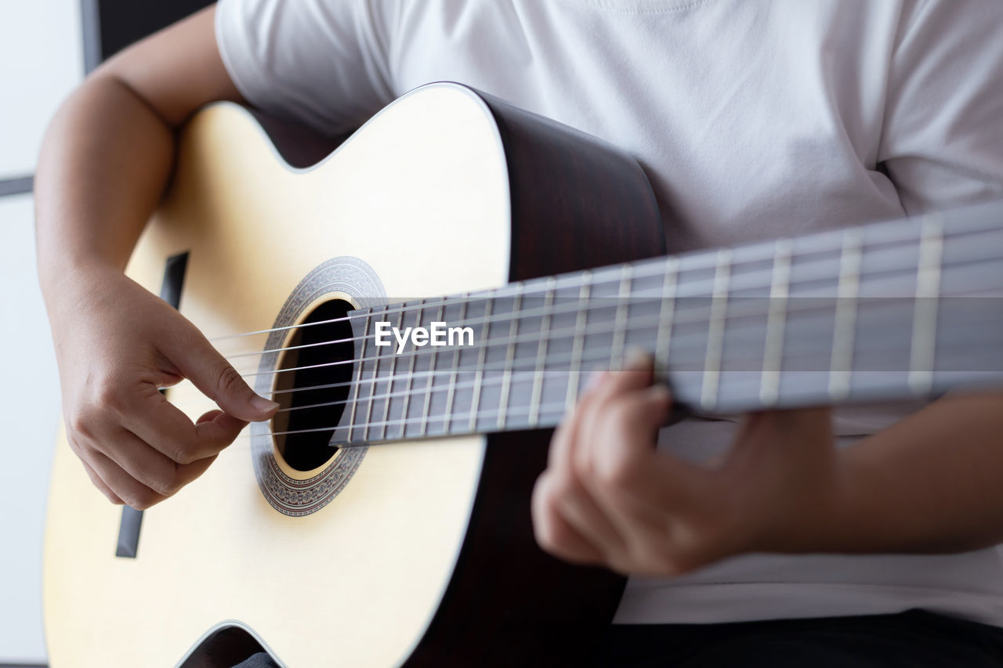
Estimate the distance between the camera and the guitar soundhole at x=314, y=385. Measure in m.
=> about 0.534 m
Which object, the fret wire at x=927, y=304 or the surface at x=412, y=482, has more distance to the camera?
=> the surface at x=412, y=482
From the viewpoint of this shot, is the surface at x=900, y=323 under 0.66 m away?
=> yep
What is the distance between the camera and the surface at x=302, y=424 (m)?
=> about 0.540 m
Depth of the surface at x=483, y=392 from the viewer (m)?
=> about 0.424 m
